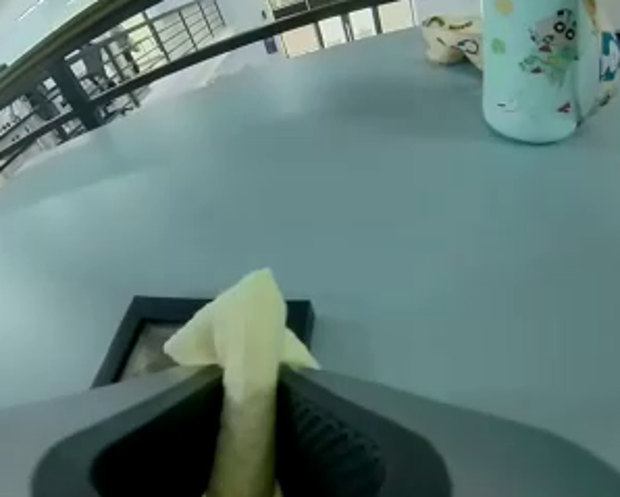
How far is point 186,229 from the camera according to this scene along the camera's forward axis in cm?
22.6

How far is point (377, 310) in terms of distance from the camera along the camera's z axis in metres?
0.152

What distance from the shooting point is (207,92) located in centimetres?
46.8

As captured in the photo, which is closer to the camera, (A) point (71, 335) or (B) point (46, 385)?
(B) point (46, 385)

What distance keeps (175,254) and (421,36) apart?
0.463m

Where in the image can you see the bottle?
(537, 1)

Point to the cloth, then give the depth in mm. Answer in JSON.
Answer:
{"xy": [250, 323], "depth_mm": 100}

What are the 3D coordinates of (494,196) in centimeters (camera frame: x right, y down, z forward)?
(11.3, -2.9, 18.0)

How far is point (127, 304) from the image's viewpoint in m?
0.186

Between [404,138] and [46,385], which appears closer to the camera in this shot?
[46,385]

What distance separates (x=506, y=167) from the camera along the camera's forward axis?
19.2cm

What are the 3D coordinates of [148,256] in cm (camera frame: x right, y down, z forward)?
(-12.2, 0.9, 21.5)

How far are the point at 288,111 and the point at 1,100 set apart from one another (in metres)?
1.048

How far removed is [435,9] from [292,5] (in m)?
2.807

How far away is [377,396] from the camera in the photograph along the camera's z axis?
82 mm

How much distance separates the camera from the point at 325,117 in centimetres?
29.3

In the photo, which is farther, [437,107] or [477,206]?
[437,107]

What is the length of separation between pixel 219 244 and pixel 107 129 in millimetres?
512

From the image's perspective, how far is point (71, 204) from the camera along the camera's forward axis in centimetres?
31.3
